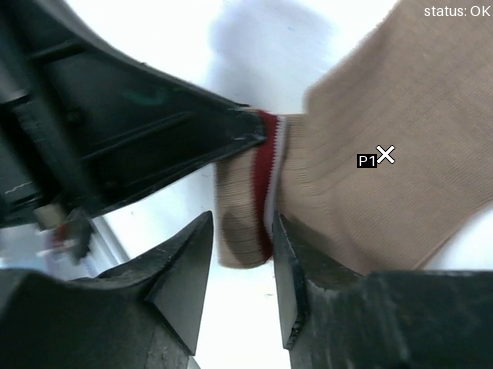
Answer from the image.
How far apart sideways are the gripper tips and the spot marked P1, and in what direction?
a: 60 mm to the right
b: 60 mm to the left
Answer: a: 60 mm to the right
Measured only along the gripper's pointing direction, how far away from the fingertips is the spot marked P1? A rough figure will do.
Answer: 8 mm.
